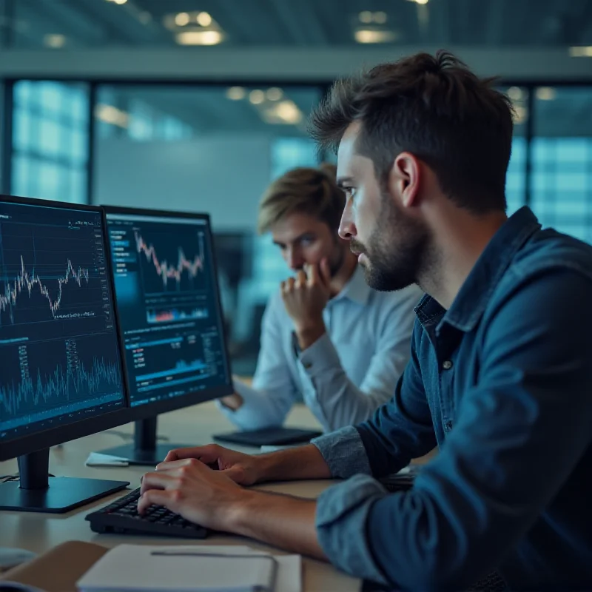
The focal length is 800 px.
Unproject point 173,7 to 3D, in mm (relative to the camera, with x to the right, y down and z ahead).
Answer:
(-754, -1776, 4957)

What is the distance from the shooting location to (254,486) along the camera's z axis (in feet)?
4.48

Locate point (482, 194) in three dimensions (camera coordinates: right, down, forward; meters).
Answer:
(0.26, -0.14, 1.14)

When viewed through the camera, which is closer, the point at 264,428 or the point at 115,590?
the point at 115,590

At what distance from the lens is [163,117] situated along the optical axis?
5934 mm

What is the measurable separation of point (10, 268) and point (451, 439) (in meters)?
0.66

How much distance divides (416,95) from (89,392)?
70cm

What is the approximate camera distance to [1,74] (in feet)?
17.7

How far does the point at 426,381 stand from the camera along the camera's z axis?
4.42 ft

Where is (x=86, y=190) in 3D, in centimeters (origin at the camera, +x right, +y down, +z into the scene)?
(-142, -72, 547)

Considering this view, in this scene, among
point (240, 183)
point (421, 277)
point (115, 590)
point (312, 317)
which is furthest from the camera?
point (240, 183)

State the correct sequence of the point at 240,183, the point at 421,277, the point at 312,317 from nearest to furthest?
the point at 421,277 < the point at 312,317 < the point at 240,183

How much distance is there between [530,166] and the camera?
519cm

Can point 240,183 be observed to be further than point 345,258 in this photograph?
Yes

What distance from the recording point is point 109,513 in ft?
3.61

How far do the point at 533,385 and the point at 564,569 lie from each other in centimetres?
28

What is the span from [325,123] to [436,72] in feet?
0.65

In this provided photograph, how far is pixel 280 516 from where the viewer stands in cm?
101

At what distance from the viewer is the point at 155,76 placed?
533cm

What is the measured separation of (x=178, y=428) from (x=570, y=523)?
1.28m

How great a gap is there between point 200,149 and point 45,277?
169 inches

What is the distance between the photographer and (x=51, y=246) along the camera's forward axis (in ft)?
4.11

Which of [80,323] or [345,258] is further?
[345,258]
